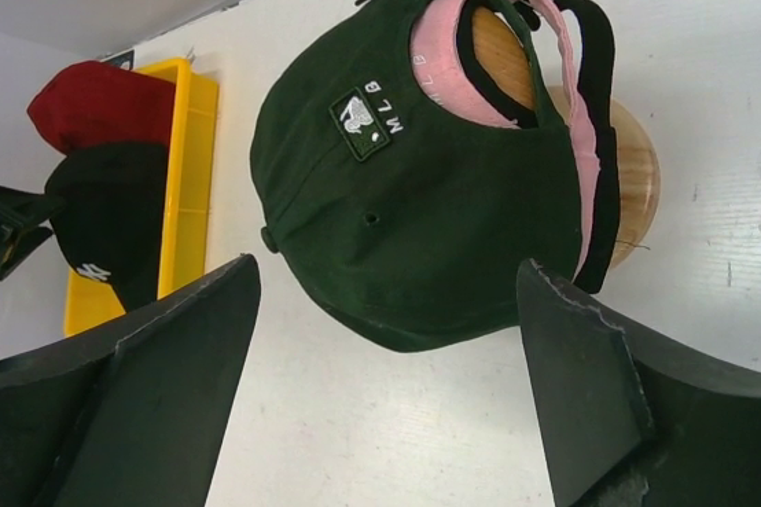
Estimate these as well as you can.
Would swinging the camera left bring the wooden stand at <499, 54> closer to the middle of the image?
no
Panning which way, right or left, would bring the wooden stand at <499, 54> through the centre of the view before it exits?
right
